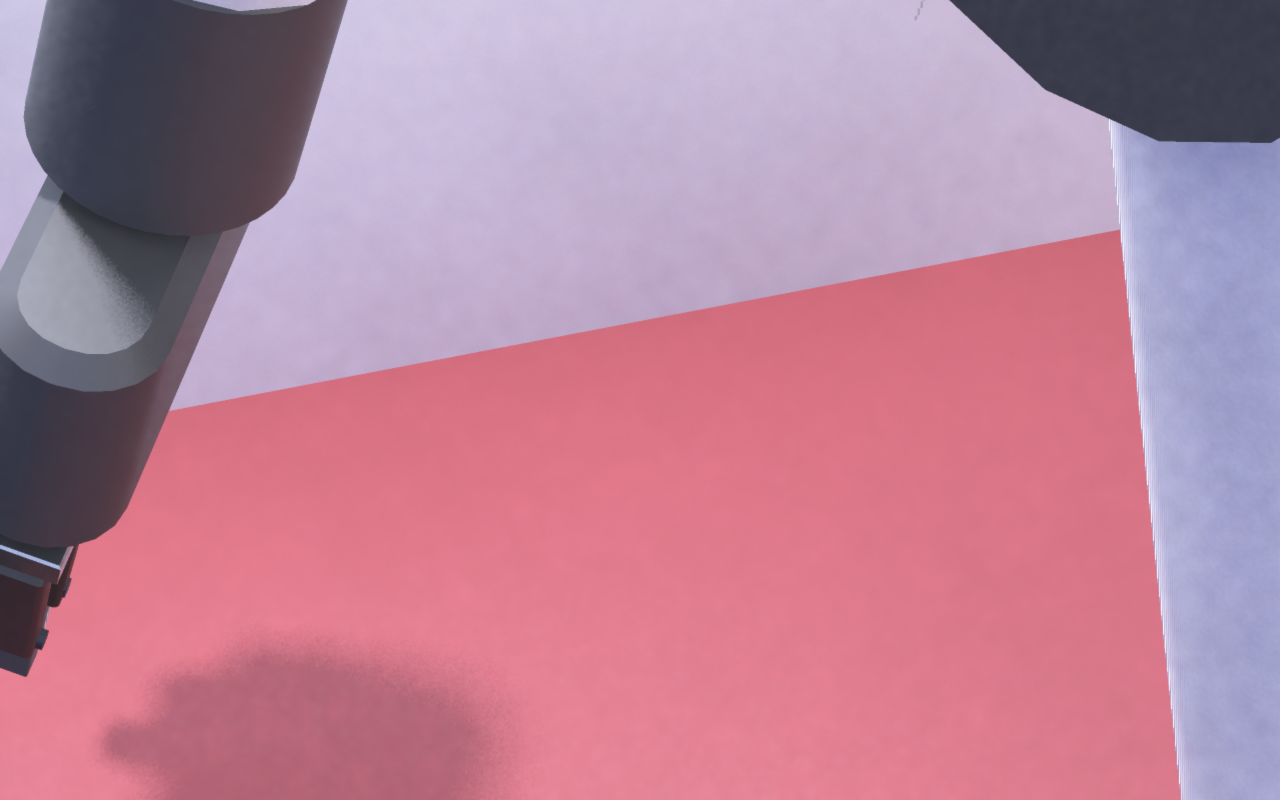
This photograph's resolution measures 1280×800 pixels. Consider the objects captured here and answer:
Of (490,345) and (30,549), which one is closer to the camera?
(30,549)

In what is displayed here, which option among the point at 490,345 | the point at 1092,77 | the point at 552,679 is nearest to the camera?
the point at 1092,77

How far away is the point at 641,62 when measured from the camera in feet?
3.070

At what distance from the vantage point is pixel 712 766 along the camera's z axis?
87.8 cm

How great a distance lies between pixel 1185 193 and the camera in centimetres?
47.1

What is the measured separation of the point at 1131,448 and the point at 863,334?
8.4 centimetres

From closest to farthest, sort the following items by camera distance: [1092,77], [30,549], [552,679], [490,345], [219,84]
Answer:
[1092,77]
[219,84]
[30,549]
[552,679]
[490,345]

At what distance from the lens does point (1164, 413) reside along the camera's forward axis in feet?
1.650

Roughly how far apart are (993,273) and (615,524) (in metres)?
0.142

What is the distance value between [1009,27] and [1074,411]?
51.6 centimetres

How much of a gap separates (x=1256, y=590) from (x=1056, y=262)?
507mm

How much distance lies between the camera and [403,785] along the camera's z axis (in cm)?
87.6

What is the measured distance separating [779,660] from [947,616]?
0.148ft

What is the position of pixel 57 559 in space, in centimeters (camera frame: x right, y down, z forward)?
(-11.6, 3.2, 71.6)

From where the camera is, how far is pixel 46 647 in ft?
2.998

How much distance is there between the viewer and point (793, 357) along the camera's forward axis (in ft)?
3.228

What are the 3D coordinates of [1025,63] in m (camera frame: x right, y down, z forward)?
(0.049, -0.043, 0.458)

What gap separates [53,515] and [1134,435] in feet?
1.162

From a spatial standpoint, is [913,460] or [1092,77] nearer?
[1092,77]

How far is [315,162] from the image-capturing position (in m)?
0.931

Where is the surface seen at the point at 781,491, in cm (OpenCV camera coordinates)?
(3.7, 2.4, 94.6)

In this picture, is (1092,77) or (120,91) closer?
(1092,77)

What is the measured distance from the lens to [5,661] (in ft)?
2.593
